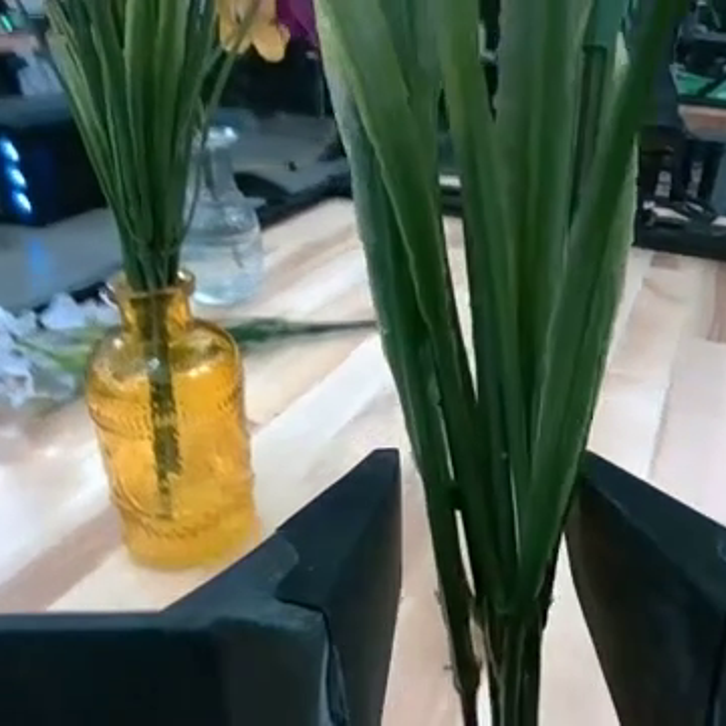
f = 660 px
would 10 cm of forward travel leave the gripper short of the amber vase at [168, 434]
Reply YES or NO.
YES

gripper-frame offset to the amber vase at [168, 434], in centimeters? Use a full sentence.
Using the gripper's own axes, the move from the fingertips to the amber vase at [168, 434] is 11.6 cm to the left, 6.2 cm down and 14.8 cm forward.

